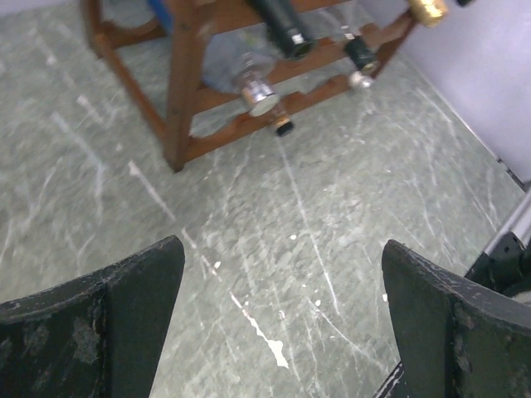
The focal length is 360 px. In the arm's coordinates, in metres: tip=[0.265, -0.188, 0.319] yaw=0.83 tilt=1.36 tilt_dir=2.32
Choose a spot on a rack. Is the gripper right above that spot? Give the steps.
Rack: at (205, 18)
Where the gripper would land: (195, 327)
Gap right in the picture ~ -0.046 m, after correcting for the viewing angle (in raw pixels, the point is right of the landing spot)
Gap up in the picture ~ 0.194 m
Picture right, in the arm's axes = (cos(yaw), sin(yaw)) = (cos(0.83), sin(0.83)) = (0.675, 0.738)
Picture up, in the arm's axes = (-sin(yaw), cos(yaw)) = (-0.738, 0.675)
Move = gap right * picture right + gap up * picture up = -0.046 * (0.675, 0.738) + 0.194 * (-0.738, 0.675) = (-0.174, 0.097) m
Goal = tip + move = (0.265, -0.188) + (-0.174, 0.097) = (0.091, -0.091) m
Distance to move = sqrt((-0.174)**2 + 0.097**2) = 0.199 m
Lined up (within 0.02 m)? 0.199 >= 0.02, so no
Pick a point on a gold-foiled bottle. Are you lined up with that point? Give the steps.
Gold-foiled bottle: at (432, 16)
Where the gripper would land: (195, 327)
Gap right in the picture ~ 0.181 m
Gap up in the picture ~ 0.300 m
Picture right, in the arm's axes = (cos(yaw), sin(yaw)) = (cos(0.83), sin(0.83)) = (0.675, 0.738)
Picture up, in the arm's axes = (-sin(yaw), cos(yaw)) = (-0.738, 0.675)
Move = gap right * picture right + gap up * picture up = 0.181 * (0.675, 0.738) + 0.300 * (-0.738, 0.675) = (-0.099, 0.336) m
Goal = tip + move = (0.265, -0.188) + (-0.099, 0.336) = (0.166, 0.148) m
Distance to move = sqrt((-0.099)**2 + 0.336**2) = 0.350 m
Lined up (within 0.02 m)? 0.350 >= 0.02, so no
